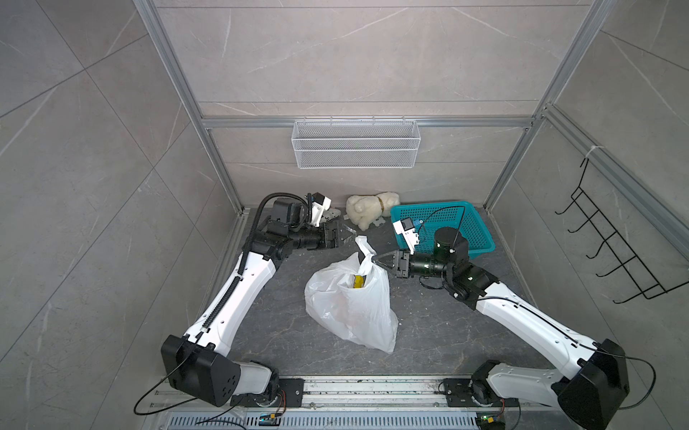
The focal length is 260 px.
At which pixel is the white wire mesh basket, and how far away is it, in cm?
(367, 148), 95.7 cm
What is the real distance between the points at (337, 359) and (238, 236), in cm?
67.3
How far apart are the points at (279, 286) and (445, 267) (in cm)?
62.9
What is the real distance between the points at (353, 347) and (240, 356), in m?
0.355
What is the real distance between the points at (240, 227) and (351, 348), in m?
0.728
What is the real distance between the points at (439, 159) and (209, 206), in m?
0.941
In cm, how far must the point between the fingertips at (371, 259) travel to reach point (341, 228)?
11.8
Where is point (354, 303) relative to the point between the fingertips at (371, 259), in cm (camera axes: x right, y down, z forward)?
-4.6, 12.1, 2.8
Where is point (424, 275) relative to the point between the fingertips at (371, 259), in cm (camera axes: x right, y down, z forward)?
12.4, 3.1, -5.4
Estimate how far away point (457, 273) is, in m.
0.584
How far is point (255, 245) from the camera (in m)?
0.526
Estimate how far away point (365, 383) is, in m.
0.779
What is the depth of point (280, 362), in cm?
81.0
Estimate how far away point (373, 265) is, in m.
0.686
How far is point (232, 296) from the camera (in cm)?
45.6
